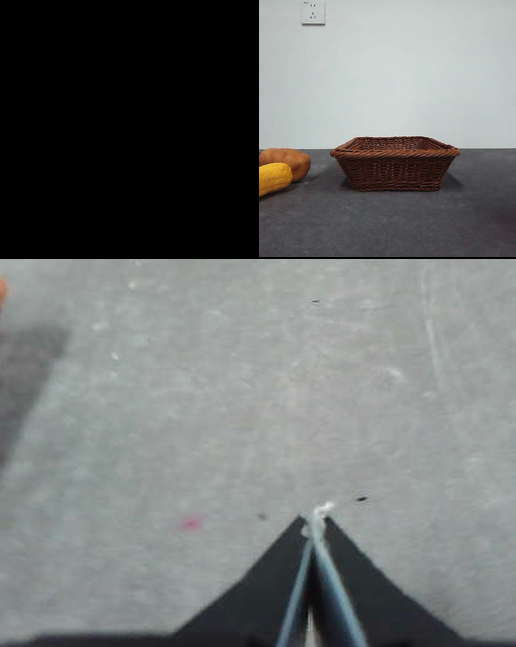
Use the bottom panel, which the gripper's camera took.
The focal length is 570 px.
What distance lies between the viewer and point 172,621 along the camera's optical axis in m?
0.255

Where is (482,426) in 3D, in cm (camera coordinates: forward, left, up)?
(31.7, -12.9, 1.5)

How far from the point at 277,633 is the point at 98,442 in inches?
11.75

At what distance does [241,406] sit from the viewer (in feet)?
1.211

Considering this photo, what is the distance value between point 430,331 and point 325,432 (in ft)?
0.447

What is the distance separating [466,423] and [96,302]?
1.179 feet

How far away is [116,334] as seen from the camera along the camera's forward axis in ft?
1.555

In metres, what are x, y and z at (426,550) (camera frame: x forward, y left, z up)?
(0.259, -0.077, -0.045)

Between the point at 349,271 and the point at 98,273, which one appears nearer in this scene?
the point at 349,271

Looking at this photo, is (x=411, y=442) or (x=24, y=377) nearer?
(x=411, y=442)

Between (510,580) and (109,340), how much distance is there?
352mm

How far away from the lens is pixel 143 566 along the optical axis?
28.1cm

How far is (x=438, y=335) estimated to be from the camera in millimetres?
401

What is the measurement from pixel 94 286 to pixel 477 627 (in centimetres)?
47.9

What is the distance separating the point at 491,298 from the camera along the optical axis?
43.1cm

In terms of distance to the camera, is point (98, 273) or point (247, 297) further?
point (98, 273)

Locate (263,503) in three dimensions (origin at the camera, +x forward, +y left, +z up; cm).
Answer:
(30.0, -0.3, -2.6)

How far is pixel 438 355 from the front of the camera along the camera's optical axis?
0.383 metres

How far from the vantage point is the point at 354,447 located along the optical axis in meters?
0.323

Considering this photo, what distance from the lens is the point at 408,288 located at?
0.467 meters

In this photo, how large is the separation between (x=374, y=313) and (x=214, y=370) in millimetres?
138

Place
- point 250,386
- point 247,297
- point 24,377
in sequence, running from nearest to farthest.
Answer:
1. point 250,386
2. point 24,377
3. point 247,297

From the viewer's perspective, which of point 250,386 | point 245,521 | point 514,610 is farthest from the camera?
point 250,386
